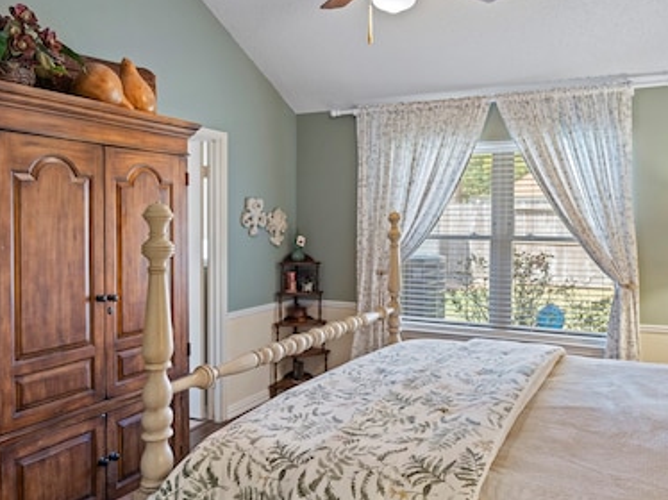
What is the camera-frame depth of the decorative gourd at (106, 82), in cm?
249.8
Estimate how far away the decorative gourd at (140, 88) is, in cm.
268.4
